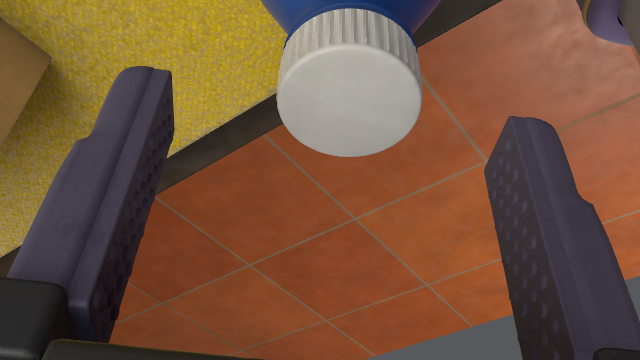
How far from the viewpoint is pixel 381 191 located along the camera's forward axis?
1.821 metres

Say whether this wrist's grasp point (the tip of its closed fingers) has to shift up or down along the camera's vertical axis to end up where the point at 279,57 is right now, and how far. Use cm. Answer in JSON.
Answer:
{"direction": "up", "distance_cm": 7.3}

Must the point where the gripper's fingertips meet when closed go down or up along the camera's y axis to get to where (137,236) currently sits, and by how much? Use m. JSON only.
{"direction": "down", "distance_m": 0.022}

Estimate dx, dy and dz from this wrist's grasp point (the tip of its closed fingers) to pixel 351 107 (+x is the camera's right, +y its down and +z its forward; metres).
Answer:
(0.004, -0.006, 0.020)

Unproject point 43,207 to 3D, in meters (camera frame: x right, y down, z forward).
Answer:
(-0.042, 0.004, 0.093)

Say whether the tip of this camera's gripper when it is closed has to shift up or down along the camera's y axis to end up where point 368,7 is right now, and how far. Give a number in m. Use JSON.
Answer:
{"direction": "up", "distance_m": 0.030}

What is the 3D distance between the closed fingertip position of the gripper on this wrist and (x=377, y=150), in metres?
0.032

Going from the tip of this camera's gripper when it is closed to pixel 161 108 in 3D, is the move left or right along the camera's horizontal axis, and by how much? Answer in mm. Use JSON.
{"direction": "left", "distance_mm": 34}

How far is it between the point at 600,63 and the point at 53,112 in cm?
134.1

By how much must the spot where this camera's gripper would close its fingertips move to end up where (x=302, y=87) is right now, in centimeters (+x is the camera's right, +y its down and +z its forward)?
(-0.8, -1.0, 1.6)

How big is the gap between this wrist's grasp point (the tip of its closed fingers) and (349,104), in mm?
20

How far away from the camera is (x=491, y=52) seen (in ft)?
4.747

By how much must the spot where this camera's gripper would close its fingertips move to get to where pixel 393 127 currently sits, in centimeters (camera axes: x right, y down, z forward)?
(1.5, -0.1, 2.4)

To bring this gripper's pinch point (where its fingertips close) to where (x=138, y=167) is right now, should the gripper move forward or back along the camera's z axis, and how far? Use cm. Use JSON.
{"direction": "back", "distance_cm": 2.7}

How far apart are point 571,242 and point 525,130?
2.9cm

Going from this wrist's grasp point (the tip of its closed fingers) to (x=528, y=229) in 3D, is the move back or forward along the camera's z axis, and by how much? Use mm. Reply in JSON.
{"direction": "back", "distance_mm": 20}

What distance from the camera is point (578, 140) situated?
1640mm

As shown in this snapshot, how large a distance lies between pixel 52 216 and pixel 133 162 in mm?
16

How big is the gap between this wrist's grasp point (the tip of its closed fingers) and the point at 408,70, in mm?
24

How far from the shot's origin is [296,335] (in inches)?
97.55
